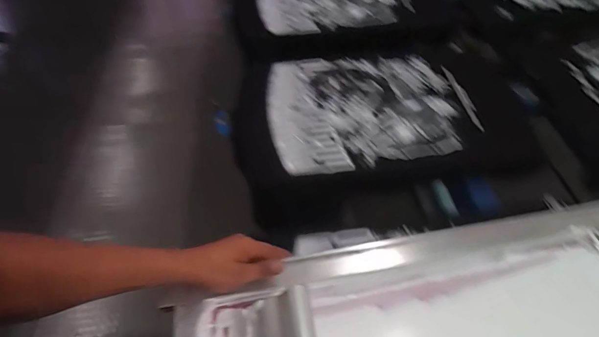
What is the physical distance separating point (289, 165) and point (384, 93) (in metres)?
0.306

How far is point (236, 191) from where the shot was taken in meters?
1.987

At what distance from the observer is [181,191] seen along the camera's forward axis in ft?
6.363

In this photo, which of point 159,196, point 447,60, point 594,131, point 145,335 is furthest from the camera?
point 159,196

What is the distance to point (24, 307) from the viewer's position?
36.1 centimetres

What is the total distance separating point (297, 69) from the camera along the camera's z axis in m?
0.879

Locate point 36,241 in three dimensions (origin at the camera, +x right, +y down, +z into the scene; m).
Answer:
(-0.288, 0.080, 0.378)

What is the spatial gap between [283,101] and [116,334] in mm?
1125

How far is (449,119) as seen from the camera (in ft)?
2.578

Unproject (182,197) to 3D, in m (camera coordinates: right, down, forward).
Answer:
(-0.669, 0.164, 1.967)

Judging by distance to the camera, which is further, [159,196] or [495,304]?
[159,196]

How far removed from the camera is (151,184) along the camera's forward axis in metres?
1.912

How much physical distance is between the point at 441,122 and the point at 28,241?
0.753 meters

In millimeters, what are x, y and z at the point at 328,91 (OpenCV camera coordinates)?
(70, -187, 842)

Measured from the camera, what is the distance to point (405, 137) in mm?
753

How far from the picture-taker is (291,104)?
80.9cm

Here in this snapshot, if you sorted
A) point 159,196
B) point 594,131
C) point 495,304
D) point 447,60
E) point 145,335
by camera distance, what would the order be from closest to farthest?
point 495,304
point 594,131
point 447,60
point 145,335
point 159,196

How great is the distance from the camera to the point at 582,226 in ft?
1.707

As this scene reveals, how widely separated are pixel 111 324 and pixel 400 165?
124.4 centimetres

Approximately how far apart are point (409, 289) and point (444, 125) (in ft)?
1.375

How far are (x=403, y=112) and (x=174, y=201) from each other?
5.115 feet

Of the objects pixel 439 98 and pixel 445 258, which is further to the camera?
pixel 439 98
